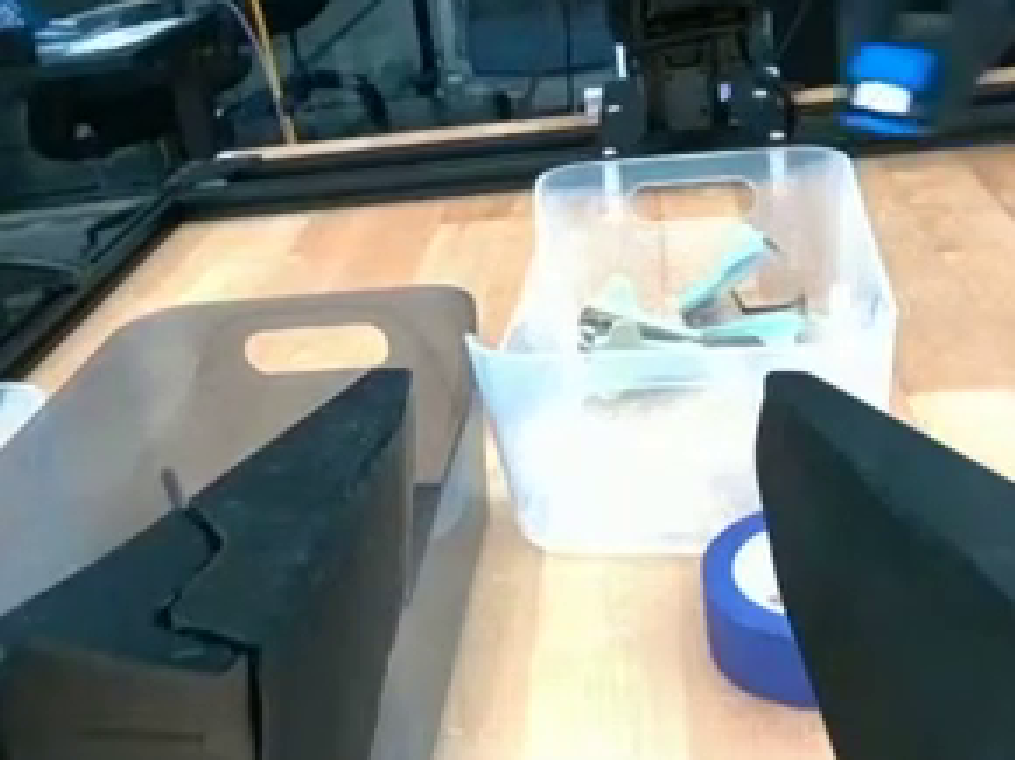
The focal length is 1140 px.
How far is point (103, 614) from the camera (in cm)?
6.2
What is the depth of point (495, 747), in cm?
33.2
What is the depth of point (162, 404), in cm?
46.3
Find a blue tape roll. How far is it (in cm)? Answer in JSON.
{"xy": [754, 642], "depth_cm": 33.5}
